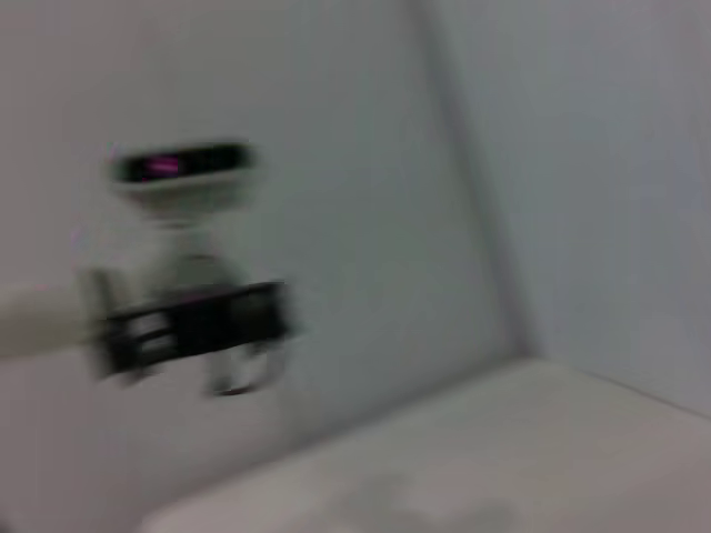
> For this image, determine the depth of the spot at x=16, y=117. Use cm. Round it. Write numbers in words.
Seventy-seven centimetres.
> does the camera sit more than 25 centimetres from the spot at x=691, y=64
Yes.
> Estimate the distance that separates the spot at x=559, y=490 and the spot at x=163, y=419. Use cm. Round it. Write numbers in words.
Fifty centimetres.
> Depth estimate for the spot at x=640, y=319, please. Use cm. Round it. Write numbers in words.
Seventy-one centimetres.
> please estimate depth for the spot at x=559, y=490
Use cm. Round it. Write numbers in words.
Sixty-five centimetres.
> please estimate depth for the spot at x=163, y=419
Use cm. Round it. Write numbers in words.
Eighty-seven centimetres.
> Estimate the distance that separates the spot at x=691, y=64 and the spot at x=16, y=117. Use cm. Round it. Write numbers in words.
Seventy centimetres.
